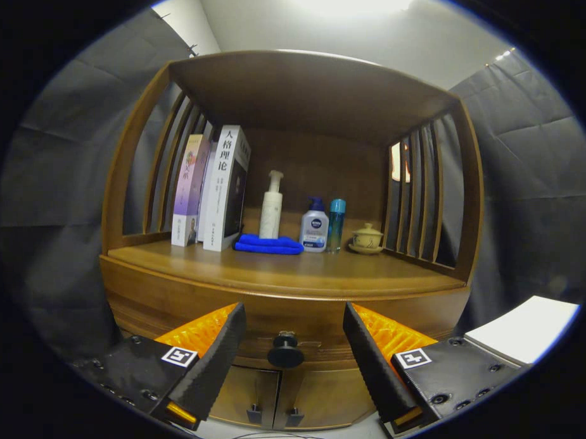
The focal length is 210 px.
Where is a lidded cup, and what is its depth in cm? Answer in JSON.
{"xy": [367, 238], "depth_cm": 47.4}
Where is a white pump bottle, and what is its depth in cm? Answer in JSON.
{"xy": [271, 207], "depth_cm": 44.9}
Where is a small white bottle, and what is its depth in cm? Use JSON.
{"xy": [314, 228], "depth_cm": 45.1}
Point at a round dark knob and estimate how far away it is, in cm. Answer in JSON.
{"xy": [285, 354], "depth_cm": 15.8}
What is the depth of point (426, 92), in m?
0.249
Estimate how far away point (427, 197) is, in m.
0.371
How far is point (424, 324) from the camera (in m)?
0.215
